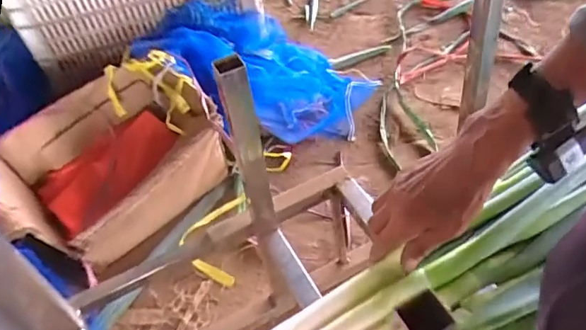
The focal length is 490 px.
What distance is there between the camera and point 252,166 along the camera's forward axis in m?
0.539

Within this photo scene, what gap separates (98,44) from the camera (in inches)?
42.89

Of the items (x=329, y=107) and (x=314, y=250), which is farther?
(x=329, y=107)

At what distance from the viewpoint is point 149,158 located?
2.809 feet

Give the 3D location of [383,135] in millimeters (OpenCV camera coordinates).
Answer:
(192, -62, 1033)

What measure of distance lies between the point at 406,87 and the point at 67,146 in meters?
0.743

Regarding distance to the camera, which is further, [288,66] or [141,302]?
[288,66]

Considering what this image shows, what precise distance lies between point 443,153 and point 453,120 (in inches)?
24.77

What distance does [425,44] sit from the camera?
1282 mm

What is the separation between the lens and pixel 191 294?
2.603ft

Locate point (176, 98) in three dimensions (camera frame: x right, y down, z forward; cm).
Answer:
(-19.6, -11.3, 83.3)

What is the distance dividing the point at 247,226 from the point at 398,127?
536 millimetres

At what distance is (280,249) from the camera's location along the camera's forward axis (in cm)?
59.1

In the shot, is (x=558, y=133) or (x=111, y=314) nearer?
(x=558, y=133)

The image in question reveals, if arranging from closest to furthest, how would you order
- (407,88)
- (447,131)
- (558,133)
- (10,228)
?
(558,133), (10,228), (447,131), (407,88)

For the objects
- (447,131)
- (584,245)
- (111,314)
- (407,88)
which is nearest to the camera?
(584,245)

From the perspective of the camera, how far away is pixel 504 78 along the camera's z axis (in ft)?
3.684

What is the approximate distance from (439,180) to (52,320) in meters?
0.416

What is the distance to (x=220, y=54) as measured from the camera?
96.8 cm

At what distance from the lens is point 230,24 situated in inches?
41.32

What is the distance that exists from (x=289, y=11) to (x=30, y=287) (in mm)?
1102

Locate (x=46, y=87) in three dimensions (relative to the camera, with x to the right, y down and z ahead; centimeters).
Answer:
(-56.1, -17.7, 113.2)

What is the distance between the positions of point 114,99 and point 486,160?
26.21 inches
